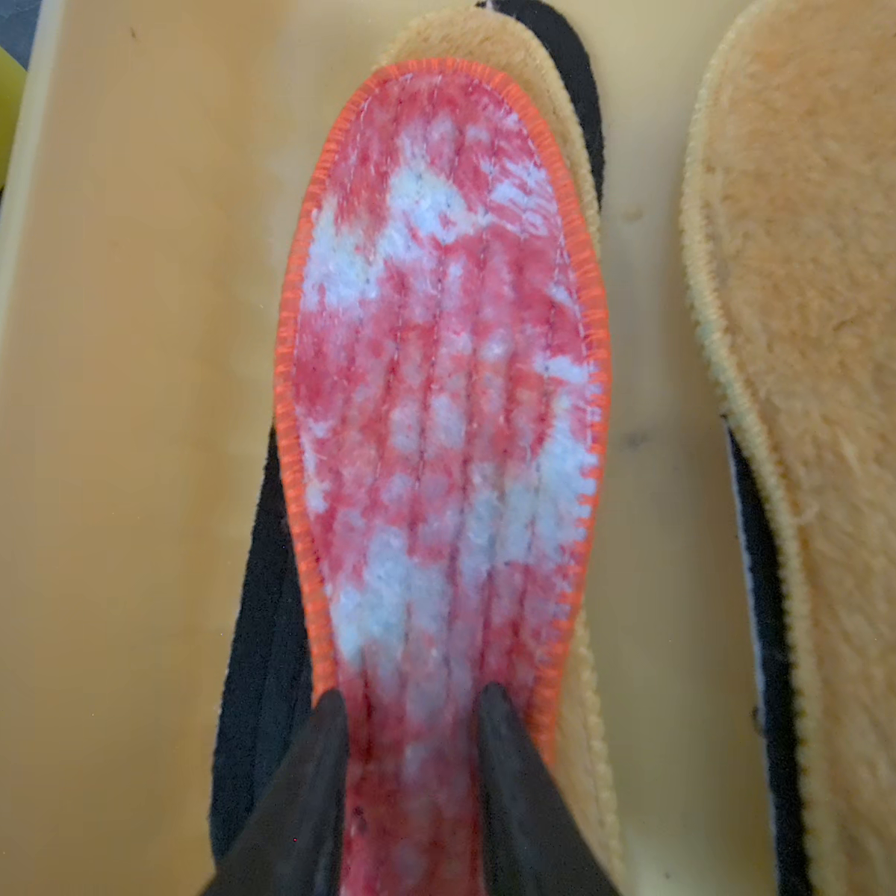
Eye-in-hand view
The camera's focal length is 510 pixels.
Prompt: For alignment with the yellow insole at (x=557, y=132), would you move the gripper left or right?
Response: right

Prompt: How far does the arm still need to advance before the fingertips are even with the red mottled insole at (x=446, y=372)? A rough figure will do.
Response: 3 centimetres

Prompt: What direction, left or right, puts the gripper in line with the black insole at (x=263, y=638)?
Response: left

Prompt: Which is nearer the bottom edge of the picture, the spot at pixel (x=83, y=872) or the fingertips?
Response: the spot at pixel (x=83, y=872)

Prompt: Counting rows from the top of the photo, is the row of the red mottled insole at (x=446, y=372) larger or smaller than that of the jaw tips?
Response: smaller

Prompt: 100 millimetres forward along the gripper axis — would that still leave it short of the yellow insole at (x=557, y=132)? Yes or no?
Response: no

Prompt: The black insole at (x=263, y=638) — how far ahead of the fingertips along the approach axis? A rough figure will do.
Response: 2 centimetres

